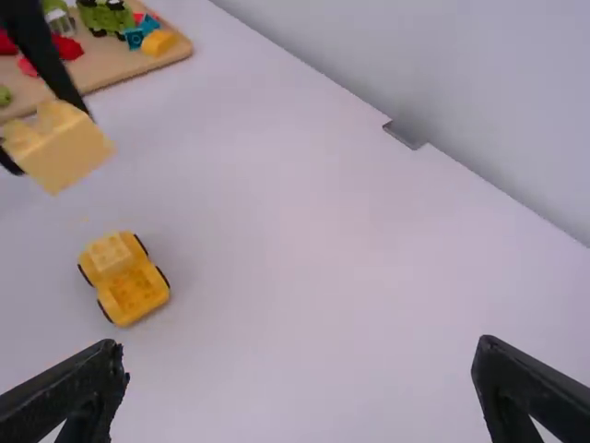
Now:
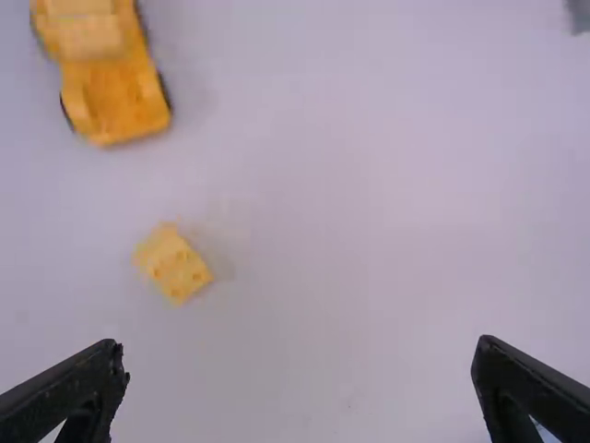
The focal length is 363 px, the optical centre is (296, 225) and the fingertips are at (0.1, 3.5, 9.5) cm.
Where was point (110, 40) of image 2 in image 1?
[124, 255]
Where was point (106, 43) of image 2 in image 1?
[122, 258]
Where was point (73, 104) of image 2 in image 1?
[105, 302]
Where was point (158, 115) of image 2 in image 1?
[160, 291]
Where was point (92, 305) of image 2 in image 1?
out of view
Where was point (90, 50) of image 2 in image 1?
[112, 264]
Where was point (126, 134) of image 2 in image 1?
[141, 308]
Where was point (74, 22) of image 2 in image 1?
[103, 253]
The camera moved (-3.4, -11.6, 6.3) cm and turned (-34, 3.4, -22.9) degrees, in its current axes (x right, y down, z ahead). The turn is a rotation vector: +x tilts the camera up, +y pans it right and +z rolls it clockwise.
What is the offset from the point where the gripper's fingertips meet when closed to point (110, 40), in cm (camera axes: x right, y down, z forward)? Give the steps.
Match in image 1: (124, 255)
Lens distortion: small
Without the rotation = (124, 255) rotated by (34, -3.4, 22.9) degrees = (109, -76)
Parallax in y = -76 - 40 = -116 px
Pixels from centre = -76 - 225 = -301 px
Depth = (focal length * move down - pixels from centre * move ahead) / parallax = (363 * (-11.6) - (-301) * 6.3) / (-116) = (-4210.8 - (-1896.3)) / (-116) = -2314.5 / (-116) = 20.0 cm
Right of the camera: about -10.4 cm
Down from the camera: about -10.4 cm
Offset = (right, down, depth) - fingertips = (-10.4, -10.4, 20.0) - (0.1, 3.5, 9.5) = (-10.5, -13.9, 10.5) cm
Between the fingers? no
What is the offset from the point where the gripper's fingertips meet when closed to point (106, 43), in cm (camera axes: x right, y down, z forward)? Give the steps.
Match in image 1: (122, 258)
Lens distortion: small
Without the rotation = (122, 258) rotated by (34, -3.4, 22.9) degrees = (106, -73)
Parallax in y = -73 - 43 = -116 px
Pixels from centre = -73 - 225 = -298 px
Depth = (focal length * move down - pixels from centre * move ahead) / parallax = (363 * (-11.6) - (-298) * 6.3) / (-116) = (-4210.8 - (-1877.4)) / (-116) = -2333.4 / (-116) = 20.1 cm
Right of the camera: about -10.7 cm
Down from the camera: about -10.2 cm
Offset = (right, down, depth) - fingertips = (-10.7, -10.2, 20.1) - (0.1, 3.5, 9.5) = (-10.8, -13.7, 10.6) cm
Between the fingers? no
